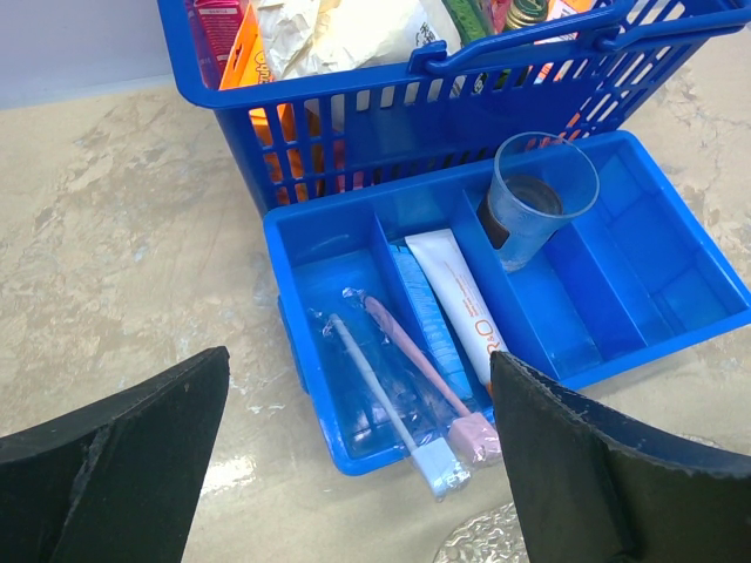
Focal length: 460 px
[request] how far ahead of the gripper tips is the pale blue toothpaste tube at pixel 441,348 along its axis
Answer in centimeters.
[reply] The pale blue toothpaste tube at pixel 441,348: 12.7cm.
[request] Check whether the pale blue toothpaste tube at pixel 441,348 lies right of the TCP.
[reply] Yes.
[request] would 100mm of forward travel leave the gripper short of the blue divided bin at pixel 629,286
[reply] Yes.
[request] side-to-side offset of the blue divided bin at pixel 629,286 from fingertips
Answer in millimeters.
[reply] Roughly 251mm right.
